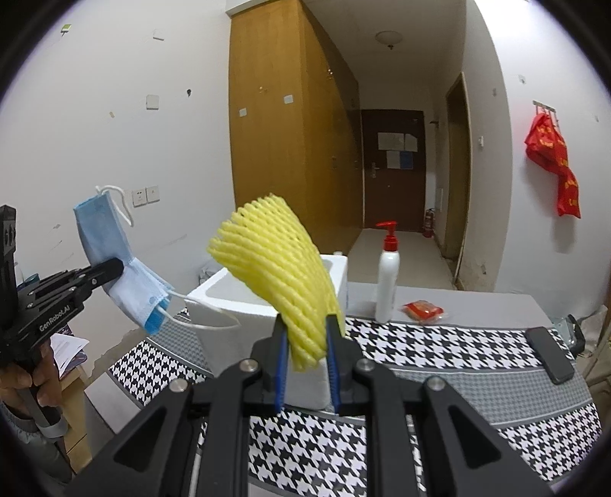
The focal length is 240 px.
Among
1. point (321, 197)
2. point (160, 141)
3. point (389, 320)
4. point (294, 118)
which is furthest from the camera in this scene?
point (321, 197)

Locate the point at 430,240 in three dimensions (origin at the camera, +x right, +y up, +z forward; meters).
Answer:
(1.915, 0.308, 3.247)

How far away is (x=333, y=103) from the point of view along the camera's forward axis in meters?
1.84

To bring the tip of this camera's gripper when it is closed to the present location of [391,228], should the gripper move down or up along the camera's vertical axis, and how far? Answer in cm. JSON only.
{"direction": "up", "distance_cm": 9.4}

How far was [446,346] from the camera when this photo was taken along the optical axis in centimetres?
35.3

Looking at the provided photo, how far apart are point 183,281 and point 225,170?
824 mm

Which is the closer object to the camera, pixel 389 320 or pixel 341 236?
pixel 389 320

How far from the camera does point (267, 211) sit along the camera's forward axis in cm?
15.1

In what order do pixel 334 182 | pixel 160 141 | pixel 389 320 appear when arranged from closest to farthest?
1. pixel 389 320
2. pixel 160 141
3. pixel 334 182

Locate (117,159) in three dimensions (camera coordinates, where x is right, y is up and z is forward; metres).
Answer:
(-0.895, 0.476, 0.765)

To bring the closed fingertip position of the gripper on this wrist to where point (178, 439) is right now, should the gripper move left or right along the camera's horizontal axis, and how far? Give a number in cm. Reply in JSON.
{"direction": "left", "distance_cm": 3.6}

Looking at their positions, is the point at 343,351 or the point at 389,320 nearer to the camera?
the point at 343,351

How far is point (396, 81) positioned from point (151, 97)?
3619 millimetres

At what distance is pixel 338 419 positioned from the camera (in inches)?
10.08

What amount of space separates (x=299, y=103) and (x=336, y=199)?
106.8 cm

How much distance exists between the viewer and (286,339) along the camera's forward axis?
100 mm

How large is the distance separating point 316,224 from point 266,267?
1601 millimetres

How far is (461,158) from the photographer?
80.00 inches

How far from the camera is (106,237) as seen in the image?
6.14 inches

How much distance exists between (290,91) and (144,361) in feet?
5.17

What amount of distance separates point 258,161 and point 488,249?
170.8 cm

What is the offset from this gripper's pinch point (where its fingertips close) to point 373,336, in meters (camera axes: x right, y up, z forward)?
(0.125, -0.106, 0.282)

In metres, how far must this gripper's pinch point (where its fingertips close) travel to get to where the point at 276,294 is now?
0.03

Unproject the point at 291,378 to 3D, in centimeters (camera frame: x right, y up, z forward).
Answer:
(-1.8, -14.0, 25.3)

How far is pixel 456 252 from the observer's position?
96.10 inches

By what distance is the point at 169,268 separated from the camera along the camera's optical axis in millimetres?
1180

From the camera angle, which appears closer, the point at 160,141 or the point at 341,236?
the point at 160,141
